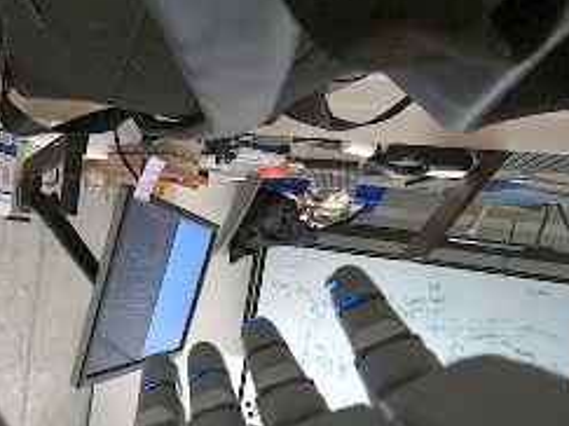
At what distance from the camera does the surface at column 520, row 235 appear, in cm? Number only. -> 240.1
How far apart are the surface at column 520, row 235 and the surface at column 59, row 235 in real space, point to point, in cm? Number only. -> 185.9
What is the true 3D distance from the surface at column 558, row 73 to the surface at column 563, row 87, in cm? Number only. -> 1.0
